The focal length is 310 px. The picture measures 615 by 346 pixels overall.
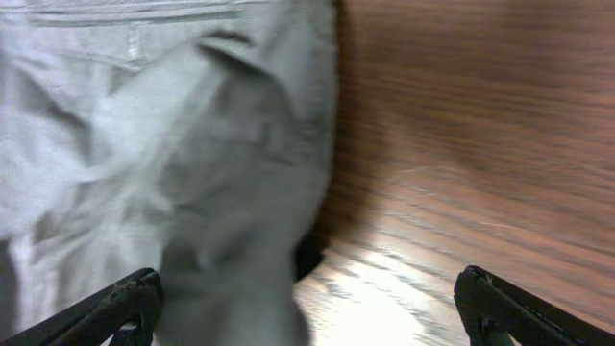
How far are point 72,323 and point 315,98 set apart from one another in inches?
6.05

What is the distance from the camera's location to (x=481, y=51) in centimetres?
15.9

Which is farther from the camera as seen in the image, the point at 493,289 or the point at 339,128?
the point at 339,128

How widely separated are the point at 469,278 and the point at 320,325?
13.5 cm

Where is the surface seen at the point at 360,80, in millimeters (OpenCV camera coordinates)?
(30, -55, 183)

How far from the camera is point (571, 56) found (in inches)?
5.72

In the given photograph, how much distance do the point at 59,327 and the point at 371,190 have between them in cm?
15.1

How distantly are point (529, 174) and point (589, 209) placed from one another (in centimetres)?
2.9

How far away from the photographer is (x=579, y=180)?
146mm

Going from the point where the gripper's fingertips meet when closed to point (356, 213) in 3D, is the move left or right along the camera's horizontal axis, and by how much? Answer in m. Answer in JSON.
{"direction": "right", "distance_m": 0.028}

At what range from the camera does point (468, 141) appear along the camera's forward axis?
0.163 metres

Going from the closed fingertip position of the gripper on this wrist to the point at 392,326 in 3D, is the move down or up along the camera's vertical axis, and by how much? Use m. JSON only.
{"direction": "down", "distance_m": 0.056}

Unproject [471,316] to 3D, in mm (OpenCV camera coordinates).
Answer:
(45, 40, 87)

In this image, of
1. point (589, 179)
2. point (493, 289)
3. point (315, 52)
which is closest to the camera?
point (493, 289)

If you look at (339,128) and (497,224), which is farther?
(339,128)

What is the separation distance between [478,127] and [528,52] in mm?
42

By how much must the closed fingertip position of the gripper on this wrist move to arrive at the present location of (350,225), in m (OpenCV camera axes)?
(0.025, -0.002, 0.093)

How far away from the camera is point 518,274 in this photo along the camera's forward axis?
15.7cm

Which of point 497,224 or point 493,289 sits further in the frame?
point 497,224

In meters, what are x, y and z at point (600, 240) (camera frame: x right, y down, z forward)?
(0.135, 0.031, 0.144)

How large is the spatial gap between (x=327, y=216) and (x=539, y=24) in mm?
148

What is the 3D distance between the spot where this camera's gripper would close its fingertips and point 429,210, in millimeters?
102

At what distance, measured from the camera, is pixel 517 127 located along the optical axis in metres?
0.155

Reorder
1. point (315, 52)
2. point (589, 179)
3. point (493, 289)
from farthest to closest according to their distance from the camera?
point (315, 52) → point (589, 179) → point (493, 289)

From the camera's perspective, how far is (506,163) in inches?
6.17

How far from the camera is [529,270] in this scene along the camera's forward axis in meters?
0.155

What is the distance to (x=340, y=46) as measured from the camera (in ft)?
0.612
